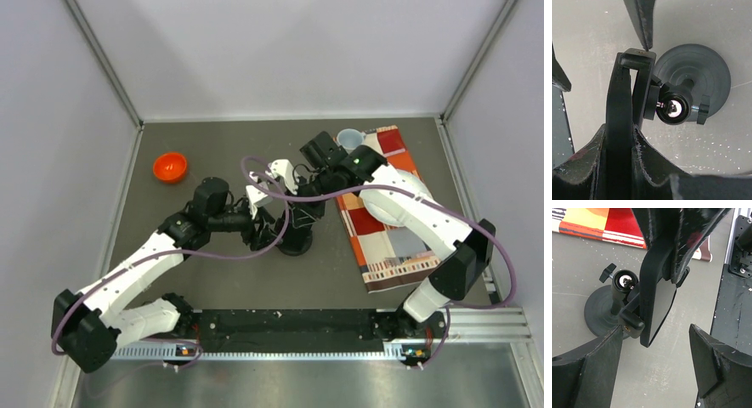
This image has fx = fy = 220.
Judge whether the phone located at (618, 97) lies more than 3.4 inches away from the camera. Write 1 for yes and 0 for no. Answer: 1
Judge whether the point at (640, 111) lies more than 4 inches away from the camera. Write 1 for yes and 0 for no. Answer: 1
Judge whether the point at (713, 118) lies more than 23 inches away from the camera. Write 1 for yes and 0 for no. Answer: 0
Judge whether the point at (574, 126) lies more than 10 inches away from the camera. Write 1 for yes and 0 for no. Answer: 1
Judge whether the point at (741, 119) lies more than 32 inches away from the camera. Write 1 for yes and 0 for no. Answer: 0
